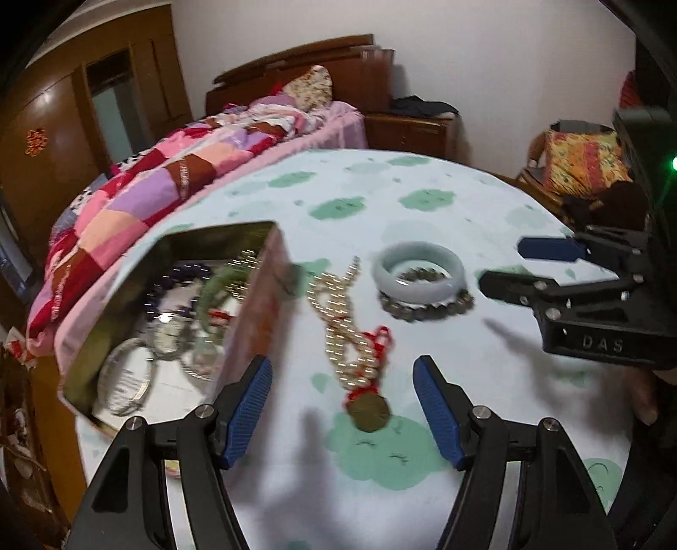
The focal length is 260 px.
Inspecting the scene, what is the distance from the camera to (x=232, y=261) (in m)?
0.246

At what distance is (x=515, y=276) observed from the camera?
0.126m

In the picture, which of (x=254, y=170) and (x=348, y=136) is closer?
(x=254, y=170)

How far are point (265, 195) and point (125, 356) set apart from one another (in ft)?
0.892

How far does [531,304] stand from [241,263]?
214 mm

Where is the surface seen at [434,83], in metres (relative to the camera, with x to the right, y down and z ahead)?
(0.629, -1.399, 1.254)

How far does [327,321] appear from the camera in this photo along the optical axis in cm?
18.2

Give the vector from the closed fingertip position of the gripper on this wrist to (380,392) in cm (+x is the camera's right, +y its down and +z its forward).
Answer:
(2.3, 2.6, 1.7)

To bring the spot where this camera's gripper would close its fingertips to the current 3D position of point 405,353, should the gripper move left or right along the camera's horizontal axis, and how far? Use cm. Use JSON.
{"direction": "right", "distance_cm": 4.2}

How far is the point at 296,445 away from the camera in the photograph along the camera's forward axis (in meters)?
0.128

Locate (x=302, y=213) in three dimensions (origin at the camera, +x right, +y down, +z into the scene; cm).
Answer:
(-4.6, -9.1, 29.4)

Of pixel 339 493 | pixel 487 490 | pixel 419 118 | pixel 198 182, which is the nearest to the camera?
pixel 487 490

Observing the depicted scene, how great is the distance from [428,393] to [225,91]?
9.499 feet

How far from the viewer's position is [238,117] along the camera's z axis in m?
1.259

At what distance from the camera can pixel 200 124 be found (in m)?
1.117

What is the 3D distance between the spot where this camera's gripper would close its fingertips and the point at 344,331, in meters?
0.042

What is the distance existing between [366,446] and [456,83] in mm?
1948

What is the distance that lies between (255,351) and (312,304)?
60mm

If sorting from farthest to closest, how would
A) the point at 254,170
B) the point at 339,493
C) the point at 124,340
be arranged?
the point at 254,170 > the point at 124,340 > the point at 339,493

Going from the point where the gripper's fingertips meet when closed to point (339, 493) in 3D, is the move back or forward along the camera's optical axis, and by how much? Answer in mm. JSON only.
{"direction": "back", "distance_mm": 25}

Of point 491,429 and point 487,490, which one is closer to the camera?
point 487,490

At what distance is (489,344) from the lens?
0.516ft

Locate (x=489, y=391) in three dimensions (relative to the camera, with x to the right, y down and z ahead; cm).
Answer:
(9.2, 6.2, 13.5)

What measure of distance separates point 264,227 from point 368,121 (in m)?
1.550

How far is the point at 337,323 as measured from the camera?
0.577 ft

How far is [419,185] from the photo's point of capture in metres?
0.310

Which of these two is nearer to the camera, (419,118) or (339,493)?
(339,493)
